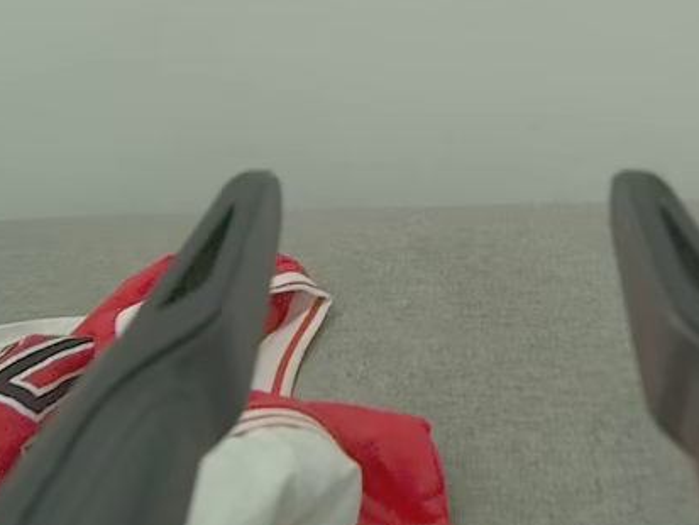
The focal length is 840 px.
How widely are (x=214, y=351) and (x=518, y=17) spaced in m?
0.59

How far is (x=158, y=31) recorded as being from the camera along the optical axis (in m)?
0.69

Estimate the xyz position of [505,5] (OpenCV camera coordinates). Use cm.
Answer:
(12.1, -20.0, 61.8)

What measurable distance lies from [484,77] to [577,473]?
0.42 m

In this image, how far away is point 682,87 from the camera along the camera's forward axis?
0.62 m

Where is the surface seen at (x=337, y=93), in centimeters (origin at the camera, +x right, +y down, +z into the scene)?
(-1.1, -14.1, 68.3)

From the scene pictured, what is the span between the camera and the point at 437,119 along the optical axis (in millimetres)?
677

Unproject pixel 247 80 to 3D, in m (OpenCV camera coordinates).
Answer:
(-0.086, -0.154, 0.692)

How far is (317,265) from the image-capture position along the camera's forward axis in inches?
17.65

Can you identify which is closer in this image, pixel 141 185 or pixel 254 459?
pixel 254 459

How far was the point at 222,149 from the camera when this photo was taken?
0.73 m

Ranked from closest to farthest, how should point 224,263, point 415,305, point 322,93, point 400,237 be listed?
point 224,263 → point 415,305 → point 400,237 → point 322,93

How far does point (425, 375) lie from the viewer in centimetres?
35.0

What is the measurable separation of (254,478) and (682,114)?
21.18 inches

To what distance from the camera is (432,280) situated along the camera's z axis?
41.7cm

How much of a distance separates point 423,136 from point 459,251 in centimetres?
26.4

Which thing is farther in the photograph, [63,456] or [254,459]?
[254,459]

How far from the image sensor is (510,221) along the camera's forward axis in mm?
481

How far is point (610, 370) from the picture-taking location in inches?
13.31

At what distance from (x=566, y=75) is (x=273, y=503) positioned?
0.51 m

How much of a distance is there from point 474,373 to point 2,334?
0.23 metres

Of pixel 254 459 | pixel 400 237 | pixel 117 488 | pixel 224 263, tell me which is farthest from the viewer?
pixel 400 237
